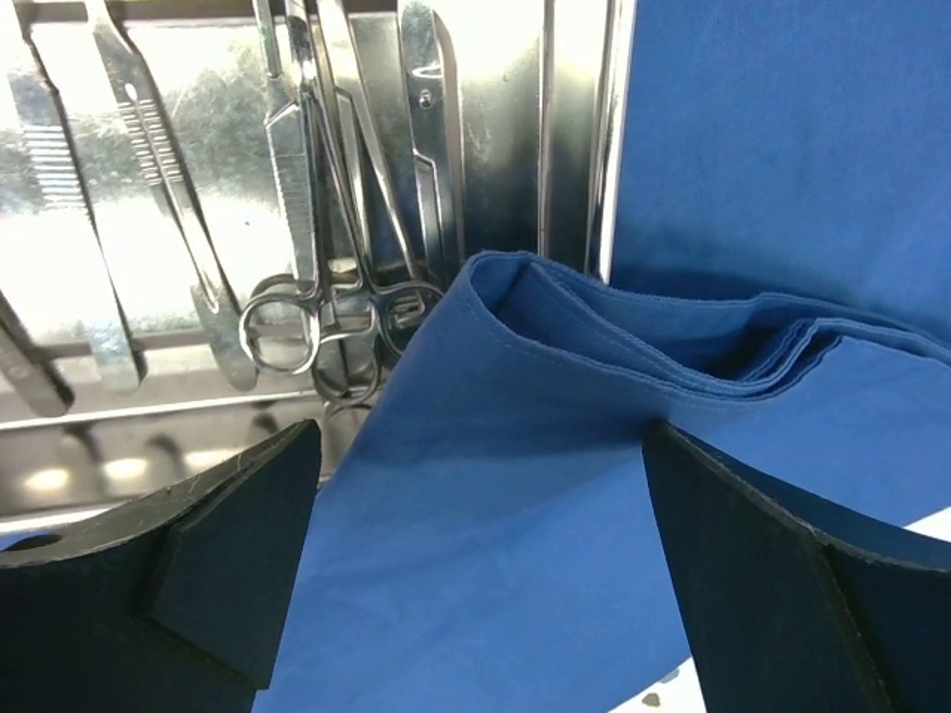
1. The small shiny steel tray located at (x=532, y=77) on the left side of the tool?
no
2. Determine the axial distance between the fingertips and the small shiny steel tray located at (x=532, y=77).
about 8.6 cm
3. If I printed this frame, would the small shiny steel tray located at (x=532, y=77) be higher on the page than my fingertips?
yes
